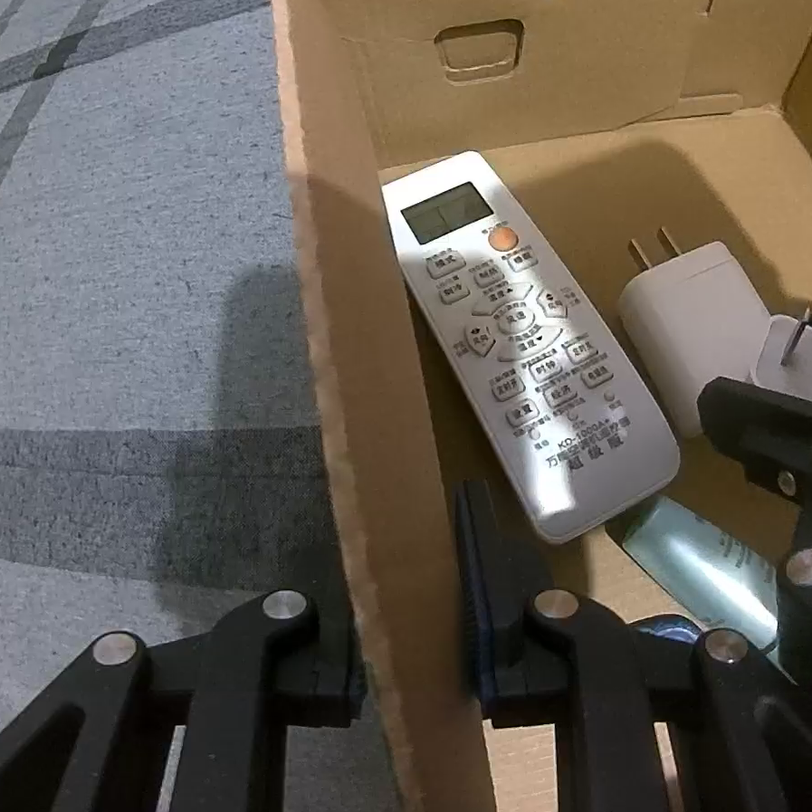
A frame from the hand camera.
<question>If this photo were flipped vertically, which side would the cardboard box near [737, 65] be on, left or right?</question>
<answer>Right</answer>
<question>If you ran np.flipud on the photo, which side would the white remote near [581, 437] appear on, left or right?</question>
<answer>Right</answer>
<question>If the camera panned left, would the white remote's distance from the centre of the view grow?</question>
<answer>Yes</answer>
